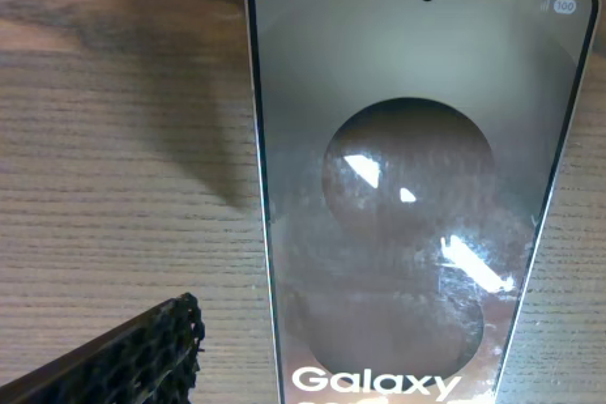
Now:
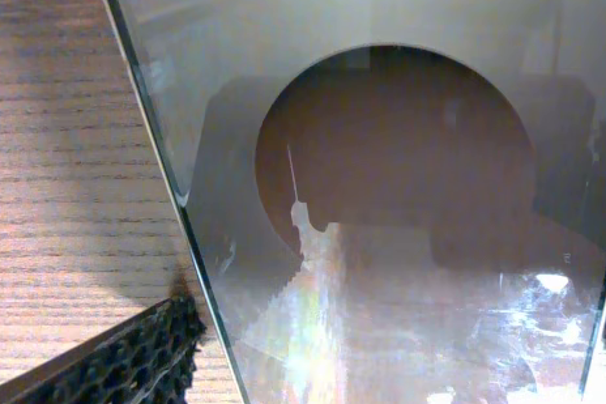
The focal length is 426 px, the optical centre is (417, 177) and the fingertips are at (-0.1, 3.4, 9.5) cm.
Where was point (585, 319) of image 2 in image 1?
[518, 274]
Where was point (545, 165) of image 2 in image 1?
[497, 173]
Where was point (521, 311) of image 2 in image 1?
[479, 267]
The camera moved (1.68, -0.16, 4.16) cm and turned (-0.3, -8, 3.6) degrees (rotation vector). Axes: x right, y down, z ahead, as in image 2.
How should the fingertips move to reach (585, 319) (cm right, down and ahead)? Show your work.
Same point in image 1: (518, 274)
Lens distortion: small
With the camera's turn undone = (518, 274) rotated by (0.3, 8, -3.6) degrees = (589, 267)
Disparity in y = 267 - 319 = -52 px
Pixels from centre = 267 - 177 = 90 px
Depth = (focal length · move down - pixels from centre · move ahead) / disparity = (426 · (-0.16) - 90 · 4.16) / (-52) = (-68.16 - 374.4) / (-52) = -442.56 / (-52) = 8.5 cm
Right of the camera = (x - centre x) · depth / focal length = (585 - 417) · 8.5 / 426 = 3.4 cm
Down from the camera = (y - centre y) · depth / focal length = (319 - 177) · 8.5 / 426 = 2.8 cm
From the fingertips = (right, down, depth) - fingertips = (3.4, 2.8, 8.5) - (-0.1, 3.4, 9.5) = (3.5, -0.6, -1.0) cm
Would closing now pinch that exact spot? maybe
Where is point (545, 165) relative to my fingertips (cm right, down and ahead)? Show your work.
Same point in image 1: (497, 173)
Lens distortion: small
With the camera's turn undone = (497, 173) rotated by (0.3, 8, -3.6) degrees = (560, 163)
Disparity in x = 560 - 545 = 15 px
Pixels from centre = 560 - 417 = 143 px
Depth = (focal length · move right - pixels from centre · move ahead) / disparity = (426 · 1.68 - 143 · 4.16) / 15 = (715.68 - 594.88) / 15 = 120.8 / 15 = 8.1 cm
Right of the camera = (x - centre x) · depth / focal length = (545 - 417) · 8.1 / 426 = 2.4 cm
Down from the camera = (y - centre y) · depth / focal length = (165 - 177) · 8.1 / 426 = -0.2 cm
From the fingertips = (right, down, depth) - fingertips = (2.4, -0.2, 8.1) - (-0.1, 3.4, 9.5) = (2.5, -3.6, -1.4) cm
Would closing now pinch that exact spot? no
